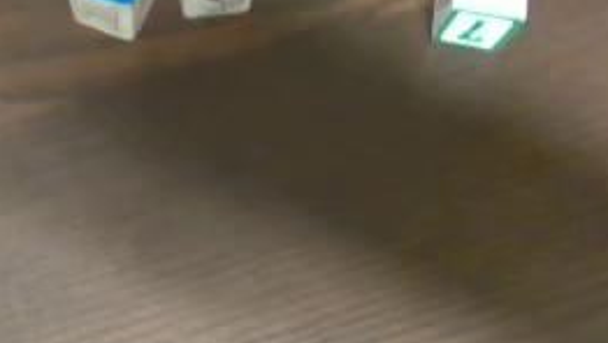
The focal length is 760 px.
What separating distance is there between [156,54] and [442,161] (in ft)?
0.428

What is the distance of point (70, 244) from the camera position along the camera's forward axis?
0.294m

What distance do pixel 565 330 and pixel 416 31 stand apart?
5.56 inches

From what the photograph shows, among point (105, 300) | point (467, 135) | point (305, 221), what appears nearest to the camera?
point (105, 300)

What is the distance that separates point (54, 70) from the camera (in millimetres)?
317

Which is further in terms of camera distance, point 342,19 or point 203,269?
point 342,19

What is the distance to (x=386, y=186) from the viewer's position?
326 mm

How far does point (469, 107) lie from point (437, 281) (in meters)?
0.079

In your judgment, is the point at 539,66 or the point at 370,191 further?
the point at 539,66

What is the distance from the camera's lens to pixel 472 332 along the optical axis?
313 mm

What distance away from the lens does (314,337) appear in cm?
30.0

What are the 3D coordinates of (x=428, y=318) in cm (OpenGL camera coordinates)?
(4.8, -5.9, -31.1)

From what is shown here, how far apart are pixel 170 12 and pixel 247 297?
0.131 m

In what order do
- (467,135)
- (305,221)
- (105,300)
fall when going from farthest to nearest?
(467,135) > (305,221) > (105,300)

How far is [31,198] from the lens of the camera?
297 millimetres

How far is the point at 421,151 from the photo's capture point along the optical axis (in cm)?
33.4

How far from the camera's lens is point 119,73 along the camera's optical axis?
0.322 m

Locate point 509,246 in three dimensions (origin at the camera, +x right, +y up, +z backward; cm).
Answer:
(8.2, -3.2, -32.7)

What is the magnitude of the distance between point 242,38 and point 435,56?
8.5 cm

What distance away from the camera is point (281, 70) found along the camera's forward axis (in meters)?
0.335

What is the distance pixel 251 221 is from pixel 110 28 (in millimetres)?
104

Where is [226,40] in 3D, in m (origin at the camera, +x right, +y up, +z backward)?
(-0.035, 0.057, -0.335)

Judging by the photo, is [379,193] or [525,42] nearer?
[379,193]
